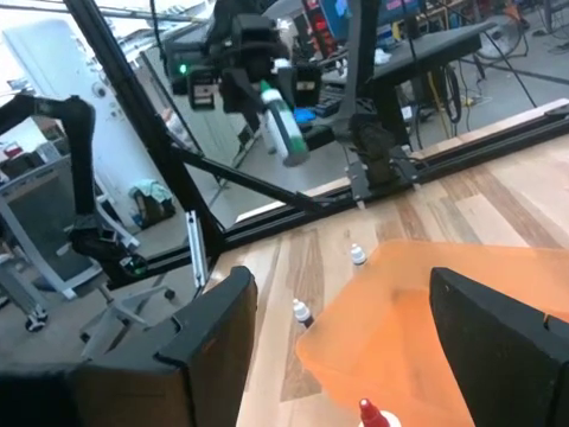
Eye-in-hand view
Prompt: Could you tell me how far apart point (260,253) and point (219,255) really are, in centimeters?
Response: 11.2 centimeters.

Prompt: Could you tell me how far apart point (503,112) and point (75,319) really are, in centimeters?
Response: 366.9 centimeters.

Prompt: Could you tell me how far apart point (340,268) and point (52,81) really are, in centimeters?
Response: 412.9 centimeters.

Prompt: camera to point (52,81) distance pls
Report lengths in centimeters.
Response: 374.7 centimeters.

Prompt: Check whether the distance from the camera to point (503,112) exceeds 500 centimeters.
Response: No.

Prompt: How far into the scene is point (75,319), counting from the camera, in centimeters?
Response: 291.9 centimeters.

